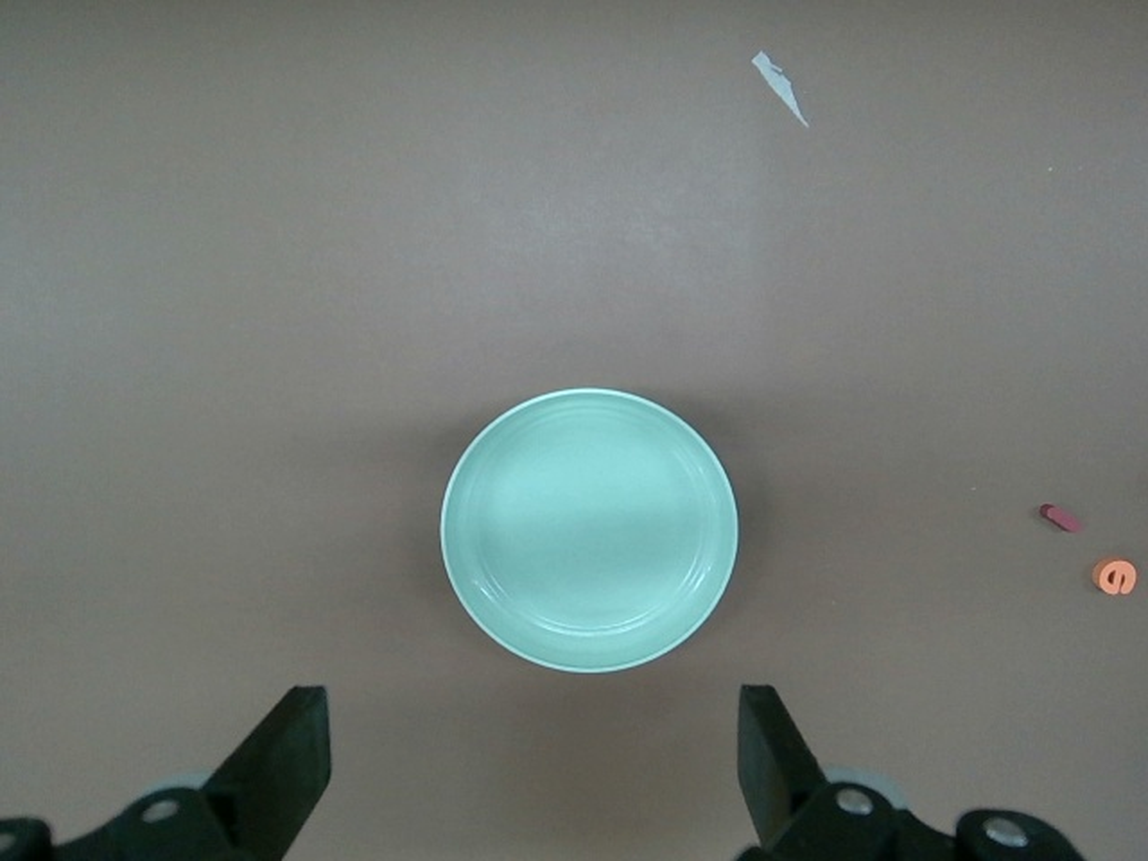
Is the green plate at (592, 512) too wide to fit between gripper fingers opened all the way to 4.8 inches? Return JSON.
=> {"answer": true}
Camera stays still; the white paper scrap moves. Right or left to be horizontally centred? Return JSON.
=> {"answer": "left"}
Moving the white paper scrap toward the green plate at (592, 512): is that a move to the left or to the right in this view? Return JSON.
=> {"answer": "left"}
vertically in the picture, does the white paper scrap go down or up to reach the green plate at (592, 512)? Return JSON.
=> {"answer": "down"}
